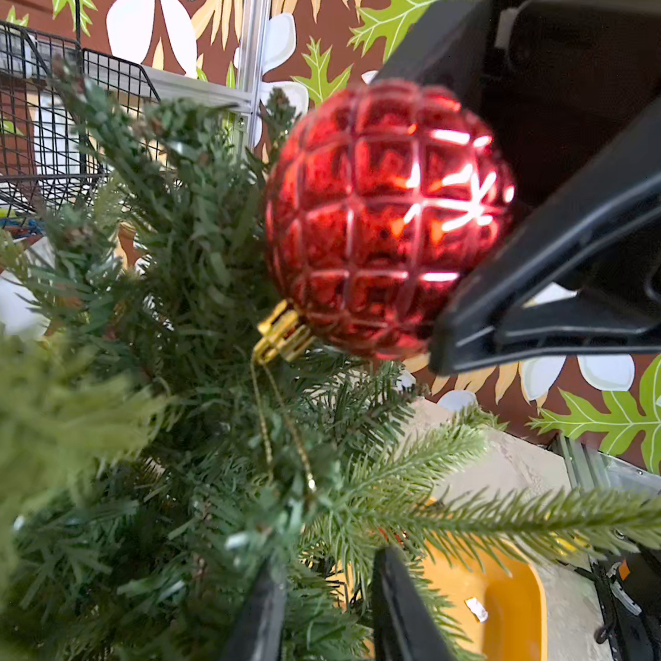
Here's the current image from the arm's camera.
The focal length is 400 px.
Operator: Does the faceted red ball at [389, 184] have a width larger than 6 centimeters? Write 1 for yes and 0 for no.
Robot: 0
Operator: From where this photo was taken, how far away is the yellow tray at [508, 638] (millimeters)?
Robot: 393 millimeters.
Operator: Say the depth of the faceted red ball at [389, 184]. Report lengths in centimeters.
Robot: 6.7 centimeters.
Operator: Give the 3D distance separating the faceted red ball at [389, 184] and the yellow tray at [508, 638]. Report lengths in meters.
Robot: 0.470 meters.
